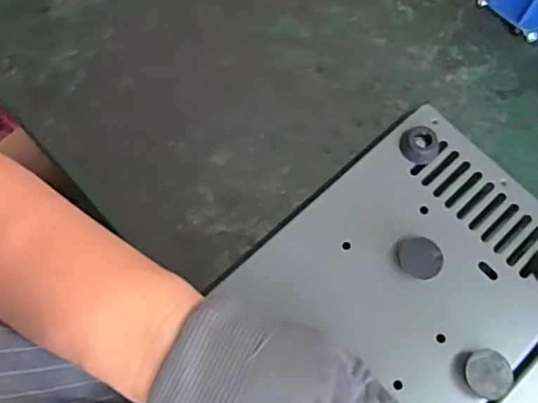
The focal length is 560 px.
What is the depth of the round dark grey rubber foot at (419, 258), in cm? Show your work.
Endpoints: (395, 258), (443, 258)
Real size ≈ 2.9 cm
Size in pixels = 443 − 395 = 48 px
Depth = focal length × real size ÷ size in pixels = 560 × 2.9 ÷ 48 = 33.8 cm
